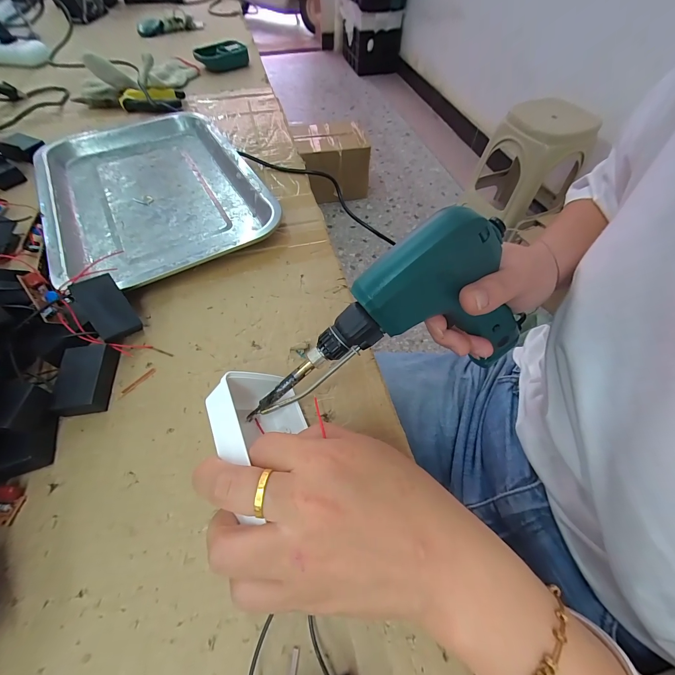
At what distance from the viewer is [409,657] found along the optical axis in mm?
155

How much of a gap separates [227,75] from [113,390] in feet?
2.045

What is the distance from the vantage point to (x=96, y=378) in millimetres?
221

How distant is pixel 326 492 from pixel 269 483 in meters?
0.025

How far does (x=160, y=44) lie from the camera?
69.8cm

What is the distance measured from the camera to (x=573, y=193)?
34.0cm

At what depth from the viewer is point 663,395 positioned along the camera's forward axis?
156 millimetres

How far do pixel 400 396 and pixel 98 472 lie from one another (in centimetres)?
30.7

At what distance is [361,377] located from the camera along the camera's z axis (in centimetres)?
23.7

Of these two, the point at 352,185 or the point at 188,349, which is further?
the point at 352,185

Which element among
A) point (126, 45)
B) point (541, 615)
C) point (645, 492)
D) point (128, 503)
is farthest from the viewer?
point (126, 45)

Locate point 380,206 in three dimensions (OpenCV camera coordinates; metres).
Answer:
(0.241, -0.736, 1.730)

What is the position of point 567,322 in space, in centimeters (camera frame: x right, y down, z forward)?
(15.9, -1.0, 21.3)

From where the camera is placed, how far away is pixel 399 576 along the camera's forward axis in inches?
5.20

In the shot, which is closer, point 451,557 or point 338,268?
point 451,557

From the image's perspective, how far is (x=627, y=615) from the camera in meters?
0.216

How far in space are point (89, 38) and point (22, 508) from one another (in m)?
0.980

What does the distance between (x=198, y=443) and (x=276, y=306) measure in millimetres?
124

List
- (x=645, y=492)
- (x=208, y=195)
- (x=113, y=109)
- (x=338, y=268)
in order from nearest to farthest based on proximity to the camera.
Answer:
(x=645, y=492) < (x=338, y=268) < (x=208, y=195) < (x=113, y=109)

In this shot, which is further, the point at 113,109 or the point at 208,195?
the point at 113,109

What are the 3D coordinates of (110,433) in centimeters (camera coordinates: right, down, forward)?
(-15.6, 6.6, 21.5)

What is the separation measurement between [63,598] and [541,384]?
0.398 meters

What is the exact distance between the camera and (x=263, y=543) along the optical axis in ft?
0.426
